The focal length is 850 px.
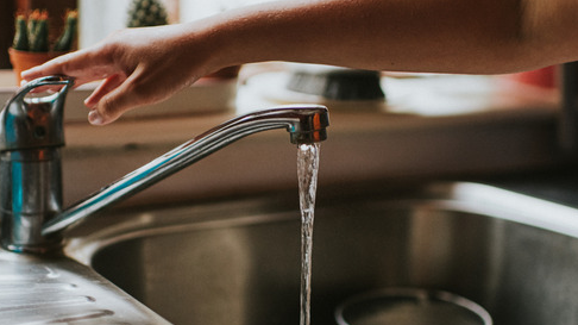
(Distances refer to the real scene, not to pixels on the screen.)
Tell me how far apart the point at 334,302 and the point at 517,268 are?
0.26m

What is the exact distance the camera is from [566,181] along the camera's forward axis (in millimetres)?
1358

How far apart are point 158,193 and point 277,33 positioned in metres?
0.40

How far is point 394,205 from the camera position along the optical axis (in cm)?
123

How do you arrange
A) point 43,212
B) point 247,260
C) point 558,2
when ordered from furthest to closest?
1. point 247,260
2. point 43,212
3. point 558,2

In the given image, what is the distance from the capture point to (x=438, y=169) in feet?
4.40

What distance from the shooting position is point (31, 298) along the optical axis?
0.82 meters

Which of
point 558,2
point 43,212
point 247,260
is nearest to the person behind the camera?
point 558,2

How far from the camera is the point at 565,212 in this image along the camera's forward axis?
3.82ft

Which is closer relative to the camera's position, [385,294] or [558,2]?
[558,2]

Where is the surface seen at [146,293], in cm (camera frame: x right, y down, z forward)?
(-17, 16, 105)

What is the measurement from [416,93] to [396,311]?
48 cm

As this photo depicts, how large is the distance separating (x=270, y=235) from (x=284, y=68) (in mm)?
546

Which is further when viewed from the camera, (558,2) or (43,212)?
(43,212)

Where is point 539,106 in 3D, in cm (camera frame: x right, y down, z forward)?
(42, -9, 143)

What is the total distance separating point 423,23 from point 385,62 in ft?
0.18

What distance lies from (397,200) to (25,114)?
58cm

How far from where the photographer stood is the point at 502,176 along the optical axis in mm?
1365

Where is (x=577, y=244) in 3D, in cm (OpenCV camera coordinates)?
(38, 11, 111)

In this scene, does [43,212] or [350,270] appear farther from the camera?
[350,270]

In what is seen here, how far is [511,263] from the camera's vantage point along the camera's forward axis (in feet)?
3.92

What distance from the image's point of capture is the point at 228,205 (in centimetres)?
113

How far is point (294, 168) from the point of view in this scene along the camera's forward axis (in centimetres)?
121
